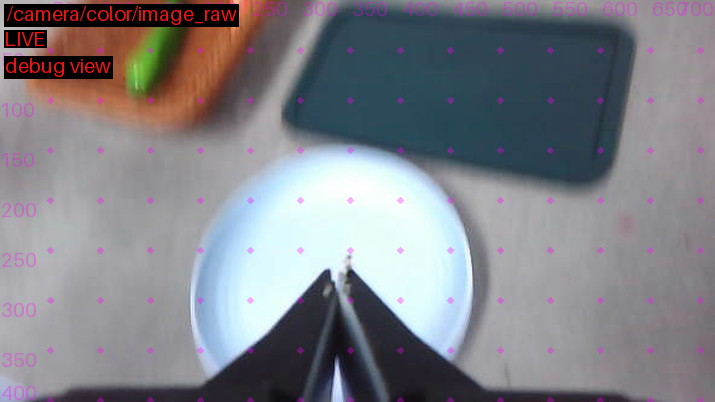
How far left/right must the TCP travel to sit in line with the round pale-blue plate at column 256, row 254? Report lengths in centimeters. 6.4 cm left.
